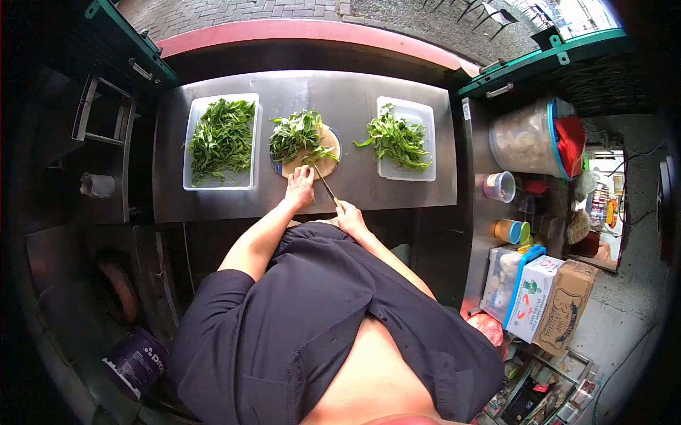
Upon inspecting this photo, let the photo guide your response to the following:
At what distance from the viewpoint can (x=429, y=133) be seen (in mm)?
877

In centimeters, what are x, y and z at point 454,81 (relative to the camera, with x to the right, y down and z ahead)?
(71.3, -83.4, 107.8)

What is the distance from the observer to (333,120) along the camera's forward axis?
789 millimetres

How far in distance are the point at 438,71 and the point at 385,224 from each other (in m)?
1.17

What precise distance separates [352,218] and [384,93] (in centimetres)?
62.4

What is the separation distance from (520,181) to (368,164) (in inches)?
36.42

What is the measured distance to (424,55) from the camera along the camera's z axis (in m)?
0.84

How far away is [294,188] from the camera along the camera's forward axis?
0.70m

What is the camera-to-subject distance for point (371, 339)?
20.5cm

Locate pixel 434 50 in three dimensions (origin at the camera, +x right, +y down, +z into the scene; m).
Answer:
(0.484, -0.846, 0.834)

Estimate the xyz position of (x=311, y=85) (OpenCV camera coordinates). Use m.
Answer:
(-0.123, -0.506, 0.760)

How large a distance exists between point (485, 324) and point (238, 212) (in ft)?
4.61

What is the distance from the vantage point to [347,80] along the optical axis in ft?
2.66

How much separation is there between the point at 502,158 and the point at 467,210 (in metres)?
0.35

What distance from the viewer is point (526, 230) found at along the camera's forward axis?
3.035ft

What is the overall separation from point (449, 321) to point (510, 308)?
3.102 ft

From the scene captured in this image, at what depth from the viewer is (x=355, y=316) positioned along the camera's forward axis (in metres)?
0.22

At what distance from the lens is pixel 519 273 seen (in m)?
0.76
